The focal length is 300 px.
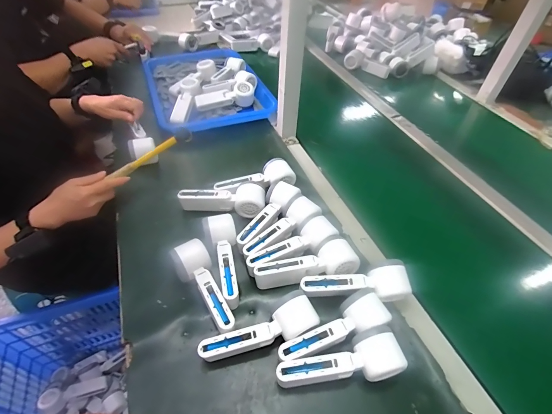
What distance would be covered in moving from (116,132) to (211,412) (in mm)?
694

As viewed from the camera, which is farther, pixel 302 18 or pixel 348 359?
pixel 302 18

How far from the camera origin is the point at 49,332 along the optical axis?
834 mm

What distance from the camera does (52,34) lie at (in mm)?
1038

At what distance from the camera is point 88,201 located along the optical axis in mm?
550

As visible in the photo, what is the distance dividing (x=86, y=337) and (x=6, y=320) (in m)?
0.235

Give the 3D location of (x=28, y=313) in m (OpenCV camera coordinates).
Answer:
(-0.636, 0.272, 0.778)

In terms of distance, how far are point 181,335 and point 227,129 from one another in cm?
52.3

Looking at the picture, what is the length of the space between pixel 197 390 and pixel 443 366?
0.339 metres

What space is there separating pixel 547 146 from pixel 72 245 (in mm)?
1300

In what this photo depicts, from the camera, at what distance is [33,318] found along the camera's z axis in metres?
0.769

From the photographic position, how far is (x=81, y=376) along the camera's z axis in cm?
92.2

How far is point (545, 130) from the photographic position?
34.07 inches

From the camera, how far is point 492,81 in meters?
0.920

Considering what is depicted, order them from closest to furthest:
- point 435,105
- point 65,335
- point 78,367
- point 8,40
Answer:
point 8,40 → point 65,335 → point 78,367 → point 435,105

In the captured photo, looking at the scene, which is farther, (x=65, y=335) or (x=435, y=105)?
(x=435, y=105)

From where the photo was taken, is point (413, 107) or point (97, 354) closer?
point (97, 354)

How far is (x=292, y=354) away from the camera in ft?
1.314

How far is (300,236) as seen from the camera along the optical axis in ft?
1.726

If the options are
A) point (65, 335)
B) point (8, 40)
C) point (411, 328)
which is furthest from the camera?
point (65, 335)

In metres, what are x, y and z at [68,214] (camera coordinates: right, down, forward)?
(-0.373, 0.014, 0.545)

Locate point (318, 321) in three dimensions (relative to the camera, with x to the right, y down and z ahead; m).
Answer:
(0.059, 0.161, 0.429)

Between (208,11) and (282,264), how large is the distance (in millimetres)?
1266
